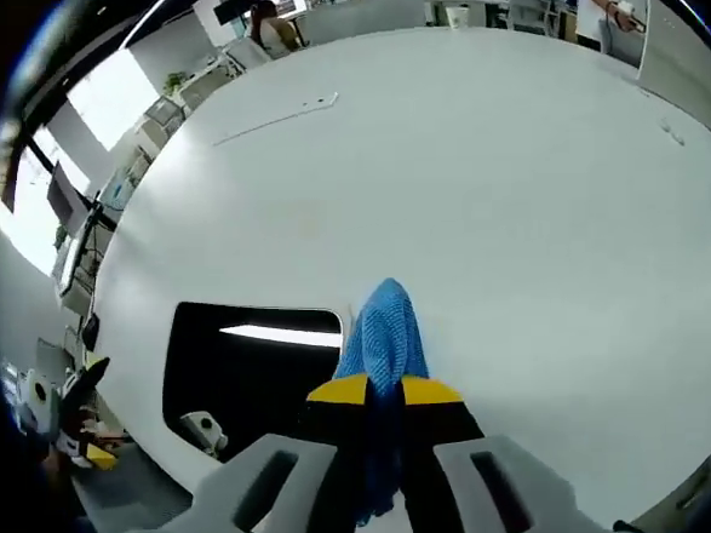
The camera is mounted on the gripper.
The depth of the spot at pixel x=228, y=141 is 43 cm.
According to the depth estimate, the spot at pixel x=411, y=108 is 30 cm from the camera.
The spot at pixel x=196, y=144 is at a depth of 50 cm.
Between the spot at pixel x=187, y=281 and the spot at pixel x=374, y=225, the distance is 24 cm.
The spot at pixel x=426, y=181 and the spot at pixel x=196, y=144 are 60 cm apart.
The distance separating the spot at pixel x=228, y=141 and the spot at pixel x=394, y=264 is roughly 45 cm.
